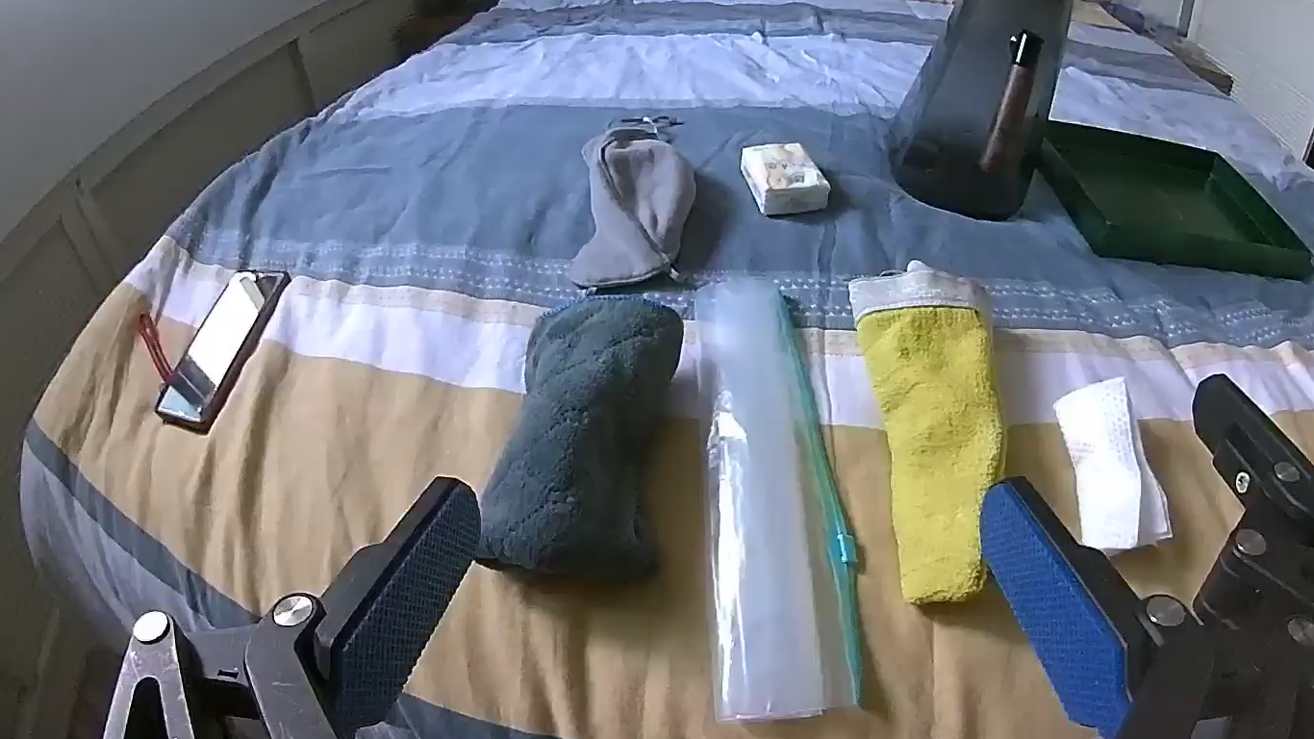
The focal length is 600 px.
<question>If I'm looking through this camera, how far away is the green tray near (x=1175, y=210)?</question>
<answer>The depth is 493 mm.</answer>
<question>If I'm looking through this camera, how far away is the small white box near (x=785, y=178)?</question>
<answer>The depth is 447 mm.</answer>
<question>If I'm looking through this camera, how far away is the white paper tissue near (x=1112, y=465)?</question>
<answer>The depth is 253 mm.</answer>
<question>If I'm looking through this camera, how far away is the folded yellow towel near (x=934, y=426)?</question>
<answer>The depth is 273 mm.</answer>
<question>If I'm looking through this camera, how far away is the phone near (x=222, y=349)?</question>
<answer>The depth is 338 mm.</answer>
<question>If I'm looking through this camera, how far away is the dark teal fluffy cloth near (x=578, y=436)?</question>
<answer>The depth is 252 mm.</answer>
